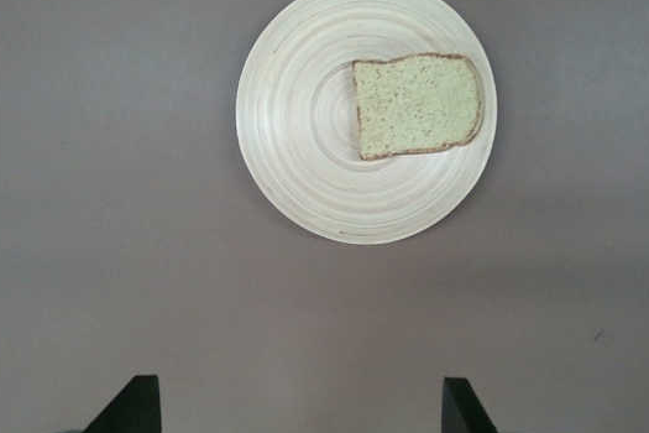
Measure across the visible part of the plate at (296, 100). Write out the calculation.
Real span ≈ 30.1 cm
Edge pixels: (236, 110), (496, 110)
Span in the image = 496 - 236 = 260 px
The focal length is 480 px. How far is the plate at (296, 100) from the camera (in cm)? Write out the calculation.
Distance from the camera = focal length × real span / span in the image = 480 × 30.1 / 260 = 55.6 cm
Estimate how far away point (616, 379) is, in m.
0.634
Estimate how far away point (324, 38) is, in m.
0.560
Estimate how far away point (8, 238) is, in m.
0.656
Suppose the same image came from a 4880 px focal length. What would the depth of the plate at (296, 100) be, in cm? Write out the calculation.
Distance from the camera = focal length × real span / span in the image = 4880 × 30.1 / 260 = 565.0 cm
